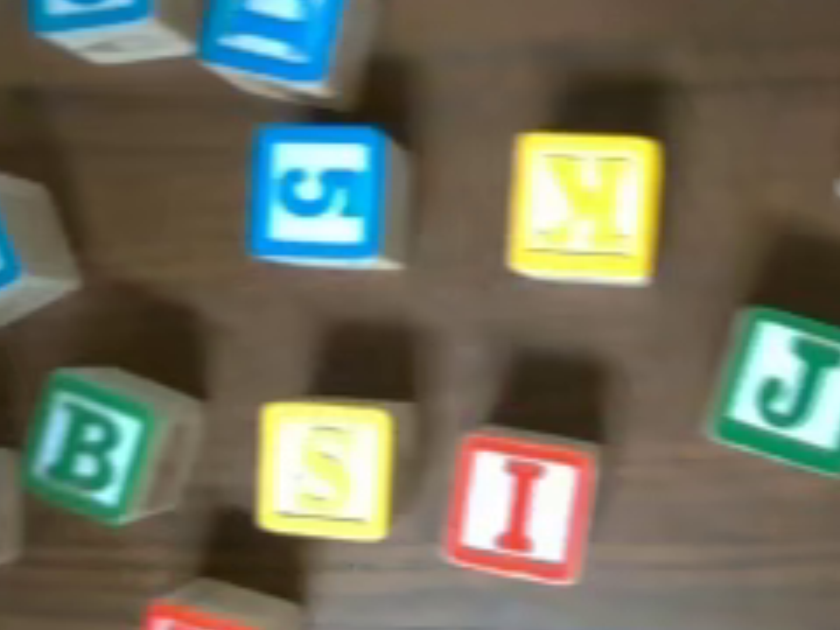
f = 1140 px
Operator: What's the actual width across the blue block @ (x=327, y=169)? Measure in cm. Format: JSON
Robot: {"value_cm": 3.4}
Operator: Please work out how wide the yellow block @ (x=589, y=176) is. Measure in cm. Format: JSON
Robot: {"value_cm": 3.2}
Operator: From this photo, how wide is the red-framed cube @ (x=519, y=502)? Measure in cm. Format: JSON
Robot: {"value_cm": 3.0}
